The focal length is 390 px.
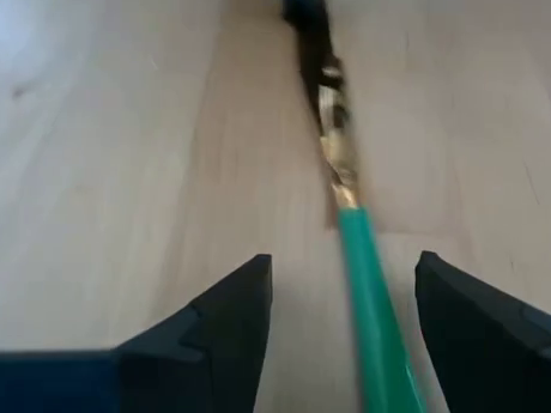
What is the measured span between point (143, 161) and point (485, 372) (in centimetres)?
12.3

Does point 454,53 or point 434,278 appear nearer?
point 434,278

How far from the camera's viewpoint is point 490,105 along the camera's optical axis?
0.156 metres

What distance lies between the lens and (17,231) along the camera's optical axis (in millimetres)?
130

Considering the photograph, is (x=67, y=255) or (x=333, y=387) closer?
(x=333, y=387)

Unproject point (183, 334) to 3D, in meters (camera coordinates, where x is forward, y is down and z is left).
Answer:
(0.064, 0.020, 0.014)

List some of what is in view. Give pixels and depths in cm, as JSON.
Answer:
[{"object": "green handle", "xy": [374, 308], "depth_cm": 11.3}]

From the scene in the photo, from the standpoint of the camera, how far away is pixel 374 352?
0.108 metres

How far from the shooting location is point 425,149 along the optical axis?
0.474ft

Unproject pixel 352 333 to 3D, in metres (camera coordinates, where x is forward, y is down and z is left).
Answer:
(0.113, 0.037, -0.023)

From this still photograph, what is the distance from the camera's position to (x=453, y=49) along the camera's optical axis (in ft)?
0.565

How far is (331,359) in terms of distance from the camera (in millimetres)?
109

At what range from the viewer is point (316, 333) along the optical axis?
0.370ft

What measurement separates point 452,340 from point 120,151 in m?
0.123

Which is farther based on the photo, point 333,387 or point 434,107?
point 434,107

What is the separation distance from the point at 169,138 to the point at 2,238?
0.061 meters

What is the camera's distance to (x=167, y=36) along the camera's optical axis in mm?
175

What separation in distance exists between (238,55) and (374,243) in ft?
0.331
